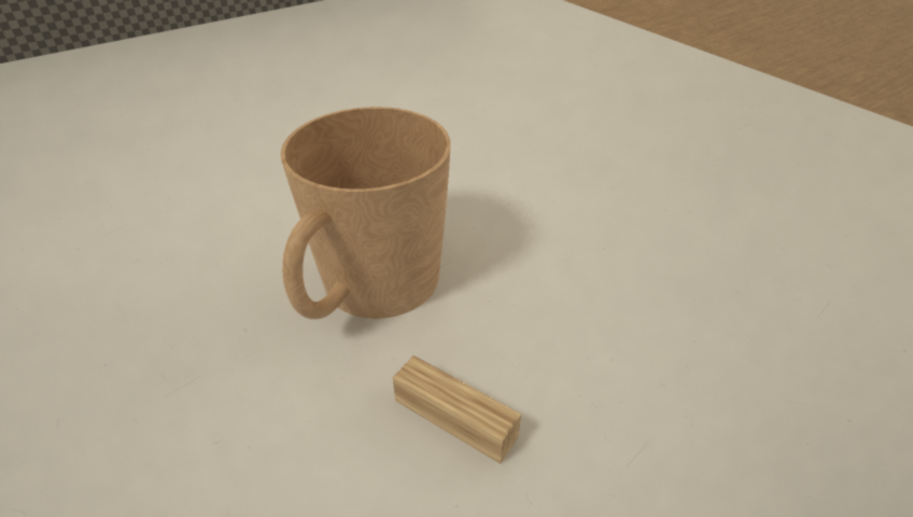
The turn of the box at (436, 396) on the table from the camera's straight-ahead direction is 56°.
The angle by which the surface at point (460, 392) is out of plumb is 90°.
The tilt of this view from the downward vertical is 50°.
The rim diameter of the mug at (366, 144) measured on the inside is 8.9 cm.
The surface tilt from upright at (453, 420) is 0°.
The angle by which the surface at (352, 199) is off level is 86°.
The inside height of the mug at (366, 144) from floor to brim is 9.1 cm.
